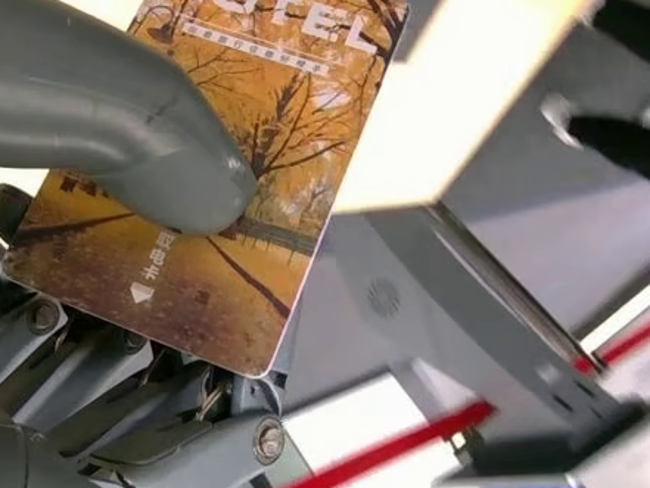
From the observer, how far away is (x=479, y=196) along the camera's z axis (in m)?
2.880

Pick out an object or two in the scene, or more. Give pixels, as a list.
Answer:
- hotel card [286, 134]

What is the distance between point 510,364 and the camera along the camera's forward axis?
138.2 cm

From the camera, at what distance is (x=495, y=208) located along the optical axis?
3064 mm

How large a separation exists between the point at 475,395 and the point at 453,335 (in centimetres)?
14.1

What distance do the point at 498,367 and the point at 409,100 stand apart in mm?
999

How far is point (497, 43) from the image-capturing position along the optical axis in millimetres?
505

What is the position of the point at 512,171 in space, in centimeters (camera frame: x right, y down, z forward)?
(78.4, -30.3, 288.6)

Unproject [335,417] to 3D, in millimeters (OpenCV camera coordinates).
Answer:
(51, 954, 3488)

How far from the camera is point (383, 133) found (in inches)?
19.78

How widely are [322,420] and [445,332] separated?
2.156m

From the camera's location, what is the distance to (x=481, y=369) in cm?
140.5

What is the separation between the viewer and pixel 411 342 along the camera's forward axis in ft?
4.976

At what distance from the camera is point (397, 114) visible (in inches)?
19.49
